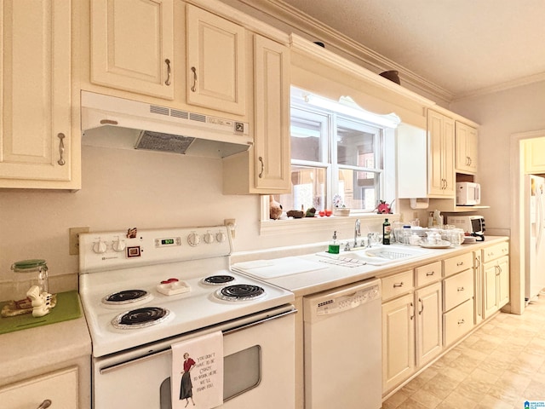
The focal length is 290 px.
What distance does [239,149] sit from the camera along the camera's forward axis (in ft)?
5.48

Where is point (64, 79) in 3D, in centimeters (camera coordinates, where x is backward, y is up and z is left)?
(-112, 48, 79)

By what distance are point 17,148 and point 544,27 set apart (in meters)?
3.70

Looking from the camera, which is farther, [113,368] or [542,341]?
[542,341]

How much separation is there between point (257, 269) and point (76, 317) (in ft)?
3.19

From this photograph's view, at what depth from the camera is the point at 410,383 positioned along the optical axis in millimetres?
2172

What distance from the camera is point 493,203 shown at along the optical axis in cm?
381

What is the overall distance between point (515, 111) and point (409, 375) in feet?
11.3

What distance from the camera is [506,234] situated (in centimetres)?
369

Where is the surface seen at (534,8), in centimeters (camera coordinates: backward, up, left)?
(-219, 147, -196)

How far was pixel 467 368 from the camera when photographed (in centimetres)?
238

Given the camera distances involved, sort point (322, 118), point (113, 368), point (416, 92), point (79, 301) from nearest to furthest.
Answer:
point (113, 368)
point (79, 301)
point (322, 118)
point (416, 92)

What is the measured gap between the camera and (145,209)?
5.34ft

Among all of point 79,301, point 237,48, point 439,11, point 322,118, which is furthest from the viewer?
point 322,118

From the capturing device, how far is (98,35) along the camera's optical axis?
1185 mm

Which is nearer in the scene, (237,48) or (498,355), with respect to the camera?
(237,48)

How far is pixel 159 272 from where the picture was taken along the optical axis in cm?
158

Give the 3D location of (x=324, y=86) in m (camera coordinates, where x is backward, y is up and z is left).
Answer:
(-2.06, 0.83, -0.37)

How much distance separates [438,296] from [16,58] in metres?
2.92

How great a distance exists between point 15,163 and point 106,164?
1.62 ft

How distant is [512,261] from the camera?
3629 mm

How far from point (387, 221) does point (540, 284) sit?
9.51ft
